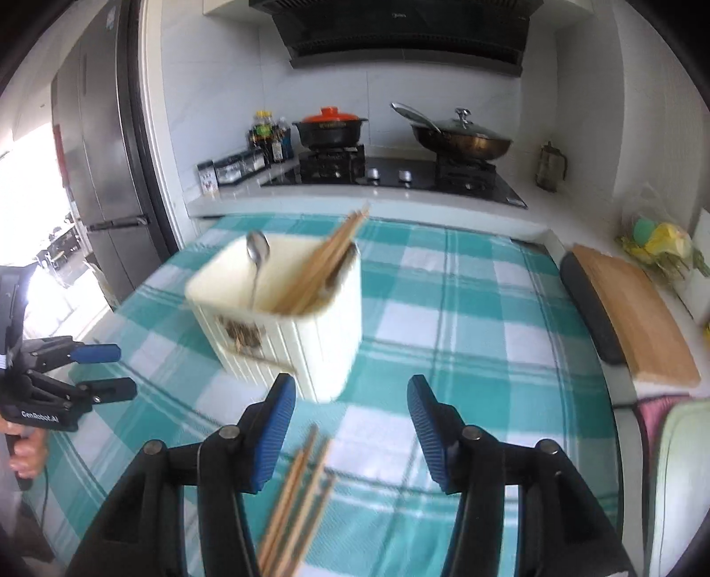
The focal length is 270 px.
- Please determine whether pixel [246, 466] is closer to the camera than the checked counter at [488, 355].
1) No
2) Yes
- 2
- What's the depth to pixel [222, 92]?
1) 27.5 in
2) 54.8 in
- 1
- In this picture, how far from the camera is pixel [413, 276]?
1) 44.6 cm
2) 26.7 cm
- 1
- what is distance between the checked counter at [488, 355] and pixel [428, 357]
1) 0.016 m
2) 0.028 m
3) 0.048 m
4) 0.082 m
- 4
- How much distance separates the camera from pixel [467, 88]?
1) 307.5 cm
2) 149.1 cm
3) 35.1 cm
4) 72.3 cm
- 4
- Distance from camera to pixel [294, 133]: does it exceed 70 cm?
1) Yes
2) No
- 1
